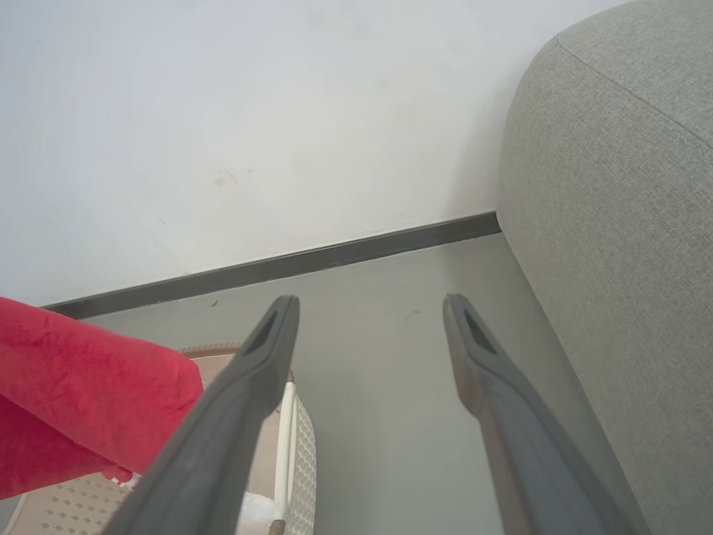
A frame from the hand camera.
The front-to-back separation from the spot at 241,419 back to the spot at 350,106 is 15.9 inches.
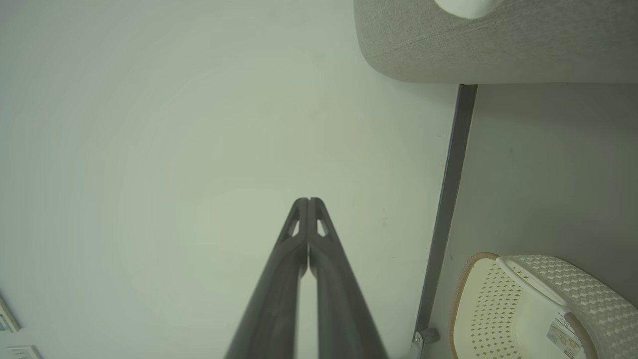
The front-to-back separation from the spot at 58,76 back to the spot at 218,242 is 8.5 inches.
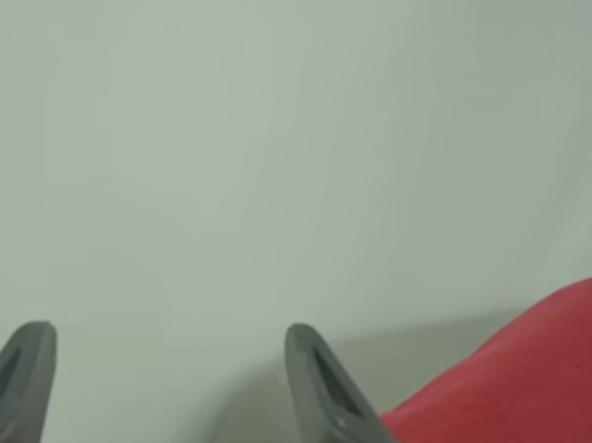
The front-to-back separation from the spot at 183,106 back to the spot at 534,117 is 16.1 inches.
